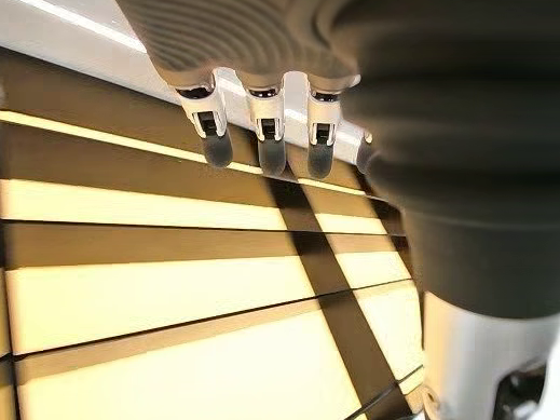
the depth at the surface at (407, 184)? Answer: 68 mm
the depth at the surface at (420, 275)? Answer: 77 mm
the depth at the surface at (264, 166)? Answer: 202 mm
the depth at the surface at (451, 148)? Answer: 61 mm
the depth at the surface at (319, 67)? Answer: 103 mm
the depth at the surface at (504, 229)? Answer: 60 mm
